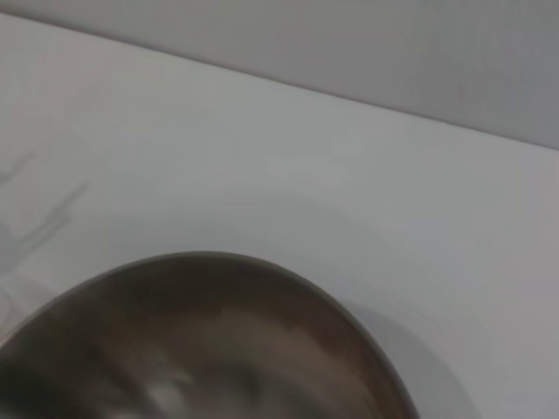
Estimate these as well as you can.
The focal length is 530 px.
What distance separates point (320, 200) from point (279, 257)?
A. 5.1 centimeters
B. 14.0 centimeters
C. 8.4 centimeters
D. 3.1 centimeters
A

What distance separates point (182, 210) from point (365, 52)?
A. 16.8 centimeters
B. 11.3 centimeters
A

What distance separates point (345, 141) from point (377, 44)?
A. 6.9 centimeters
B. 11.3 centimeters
A

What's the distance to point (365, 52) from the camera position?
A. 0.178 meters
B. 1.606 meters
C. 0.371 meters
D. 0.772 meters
C

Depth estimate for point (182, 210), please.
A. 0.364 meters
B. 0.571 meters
A

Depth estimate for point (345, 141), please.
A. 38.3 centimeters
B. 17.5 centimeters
A

